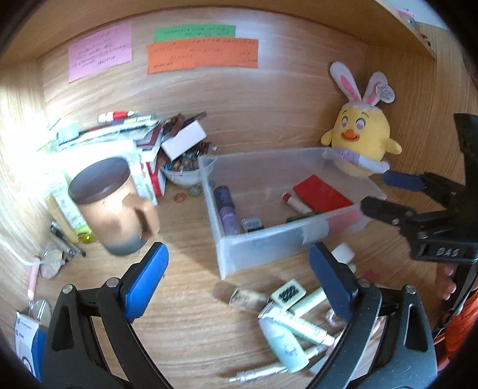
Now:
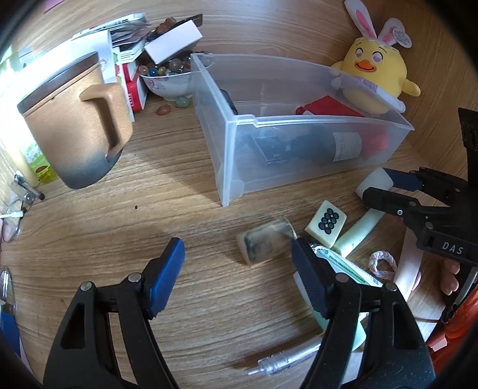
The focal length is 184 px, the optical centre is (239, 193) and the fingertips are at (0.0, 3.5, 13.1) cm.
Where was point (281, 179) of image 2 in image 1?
[262, 260]
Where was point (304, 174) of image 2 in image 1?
[279, 256]
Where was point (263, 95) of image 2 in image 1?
[258, 184]
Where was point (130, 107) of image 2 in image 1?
[154, 194]
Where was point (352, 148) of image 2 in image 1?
[319, 234]
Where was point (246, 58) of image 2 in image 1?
[242, 156]
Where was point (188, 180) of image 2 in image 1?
[199, 260]
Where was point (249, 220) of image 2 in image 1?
[239, 288]
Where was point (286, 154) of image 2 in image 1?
[265, 245]
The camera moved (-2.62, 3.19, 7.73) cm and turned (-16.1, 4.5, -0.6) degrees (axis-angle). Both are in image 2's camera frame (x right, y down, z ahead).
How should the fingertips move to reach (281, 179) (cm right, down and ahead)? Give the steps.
Match in image 1: (262, 260)
Lens distortion: small
Without the rotation = (262, 260) rotated by (16.1, -4.5, 0.6) degrees = (246, 205)
Disparity in x = 246 − 281 = -35 px
Pixels from centre = 246 − 239 = 7 px
Depth = (focal length × move right − pixels from centre × move ahead) / disparity = (184 × (-2.62) − 7 × 7.73) / (-35) = (-482.08 − 54.11) / (-35) = -536.19 / (-35) = 15.3 cm
Right of the camera = (x − centre x) × depth / focal length = (281 − 239) × 15.3 / 184 = 3.5 cm
Down from the camera = (y − centre y) × depth / focal length = (179 − 193) × 15.3 / 184 = -1.2 cm
Offset = (right, down, depth) − fingertips = (3.5, -1.2, 15.3) − (0.0, 3.5, 13.1) = (3.5, -4.7, 2.2) cm
Would the fingertips close on that exact spot? no
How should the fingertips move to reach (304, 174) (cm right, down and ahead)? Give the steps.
Match in image 1: (279, 256)
Lens distortion: small
Without the rotation = (279, 256) rotated by (16.1, -4.5, 0.6) degrees = (262, 202)
Disparity in x = 262 − 304 = -42 px
Pixels from centre = 262 − 239 = 23 px
Depth = (focal length × move right − pixels from centre × move ahead) / disparity = (184 × (-2.62) − 23 × 7.73) / (-42) = (-482.08 − 177.79) / (-42) = -659.87 / (-42) = 15.7 cm
Right of the camera ≈ 5.9 cm
Down from the camera ≈ -1.7 cm
Offset = (right, down, depth) − fingertips = (5.9, -1.7, 15.7) − (0.0, 3.5, 13.1) = (5.9, -5.2, 2.6) cm
Would the fingertips close on that exact spot? no
